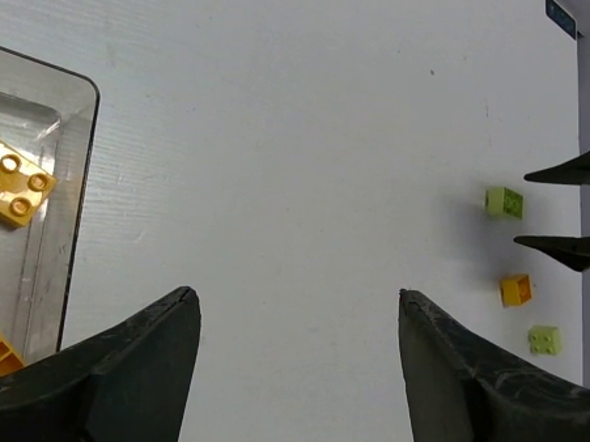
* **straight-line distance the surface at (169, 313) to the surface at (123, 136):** 240 millimetres.
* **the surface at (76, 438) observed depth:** 74 millimetres.
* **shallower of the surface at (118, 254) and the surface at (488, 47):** The surface at (118, 254).
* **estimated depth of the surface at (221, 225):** 374 millimetres.
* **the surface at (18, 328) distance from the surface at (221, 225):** 144 millimetres.
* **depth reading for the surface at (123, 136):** 334 millimetres.
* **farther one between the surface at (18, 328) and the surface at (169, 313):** The surface at (18, 328).
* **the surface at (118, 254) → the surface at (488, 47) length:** 523 millimetres.
